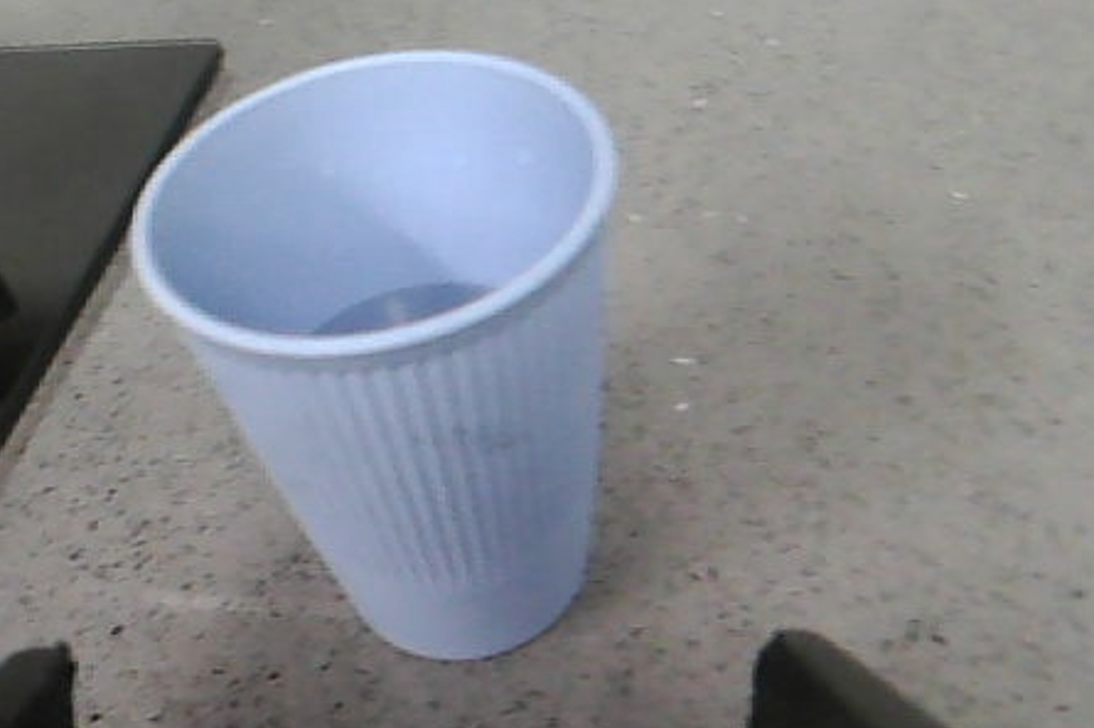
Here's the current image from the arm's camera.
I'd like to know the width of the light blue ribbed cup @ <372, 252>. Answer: About 2.8 in.
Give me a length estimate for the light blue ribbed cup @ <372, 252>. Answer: About 4.2 in.
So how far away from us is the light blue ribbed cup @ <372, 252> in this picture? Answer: 9.6 in or so.
